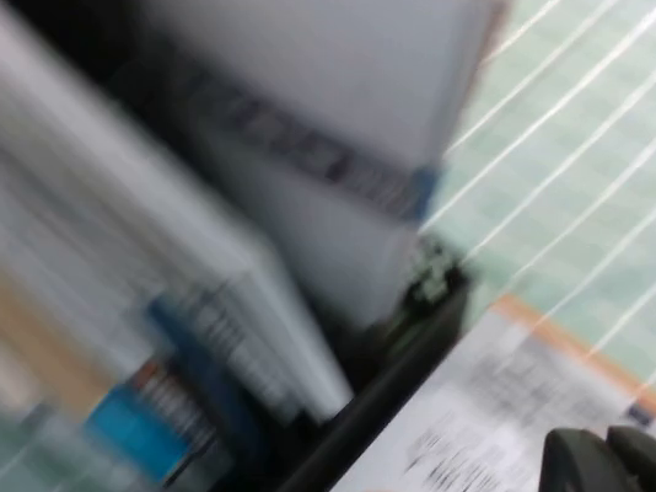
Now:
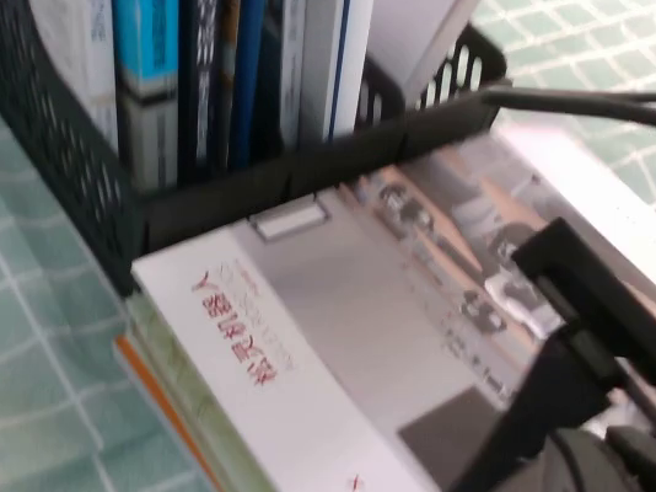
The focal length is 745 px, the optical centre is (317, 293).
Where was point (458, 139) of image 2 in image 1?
[443, 344]
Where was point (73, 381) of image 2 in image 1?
out of view
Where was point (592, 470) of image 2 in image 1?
on the gripper
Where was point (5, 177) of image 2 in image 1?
[68, 490]
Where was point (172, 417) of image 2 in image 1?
out of view
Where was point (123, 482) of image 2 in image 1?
out of view
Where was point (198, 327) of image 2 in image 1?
out of view
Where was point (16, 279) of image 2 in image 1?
out of view
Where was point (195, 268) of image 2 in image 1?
out of view
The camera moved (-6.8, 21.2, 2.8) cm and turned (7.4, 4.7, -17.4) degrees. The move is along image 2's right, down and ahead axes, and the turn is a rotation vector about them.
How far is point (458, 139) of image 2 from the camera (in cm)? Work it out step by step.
Same point in image 1: (443, 344)
Lens distortion: small
Without the rotation = (443, 344) rotated by (-7.4, -4.7, 17.4) degrees = (348, 466)
Shift in y = 466 - 139 = 327 px
Pixels from centre = 466 - 293 = 173 px
Depth = (focal length * move down - pixels from centre * move ahead) / shift = (745 * 21.2 - 173 * 2.8) / 327 = (15794 - 484.4) / 327 = 15309.6 / 327 = 46.8 cm
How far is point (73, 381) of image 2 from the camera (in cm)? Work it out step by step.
Same point in image 1: out of view, so can't triangulate
Estimated depth: about 38.3 cm
